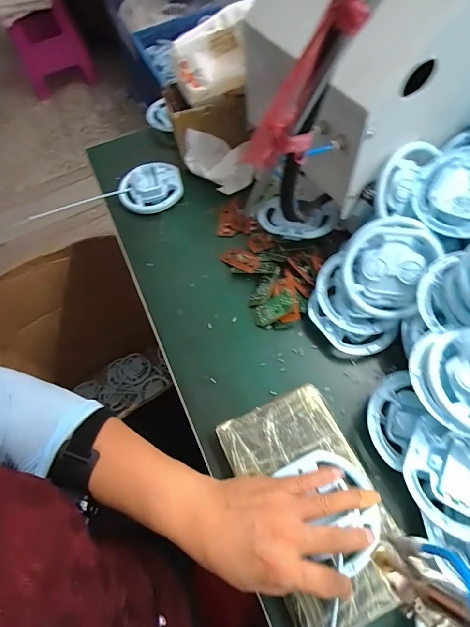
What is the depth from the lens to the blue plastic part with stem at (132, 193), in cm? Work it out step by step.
Edge pixels: (27, 219), (182, 180)
Physical size parallel to the image plane: about 25.4 cm
Size in the image = sqrt((182 - 27)^2 + (219 - 180)^2) = 160 px
Focal length: about 360 px
Distance from the camera = focal length * physical size / size in the image = 360 * 25.4 / 160 = 57.1 cm
